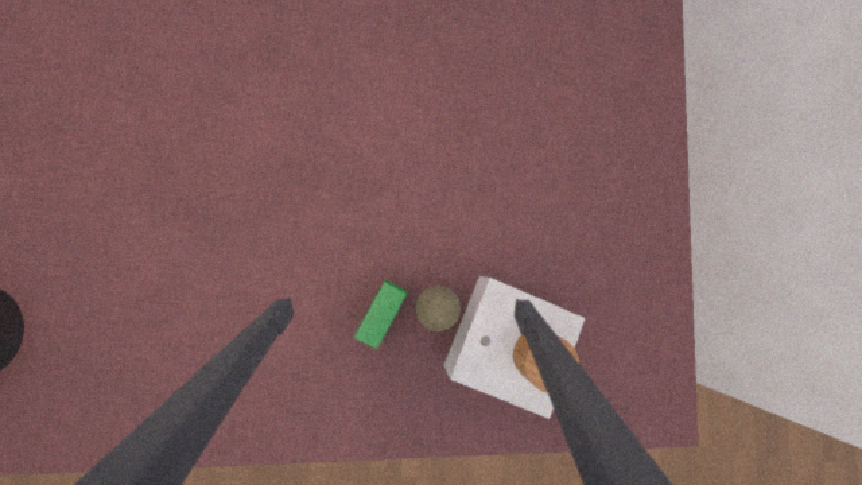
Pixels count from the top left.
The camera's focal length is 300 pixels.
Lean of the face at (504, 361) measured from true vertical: 90°
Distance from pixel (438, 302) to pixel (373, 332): 6 centimetres
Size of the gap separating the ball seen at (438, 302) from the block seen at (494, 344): 1 centimetre
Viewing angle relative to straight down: 7°
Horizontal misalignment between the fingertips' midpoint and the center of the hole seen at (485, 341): 9 centimetres
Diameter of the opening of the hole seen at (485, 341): 1 centimetre
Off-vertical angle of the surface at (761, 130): 0°
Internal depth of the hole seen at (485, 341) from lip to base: 1 centimetre
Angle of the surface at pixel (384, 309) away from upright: 90°
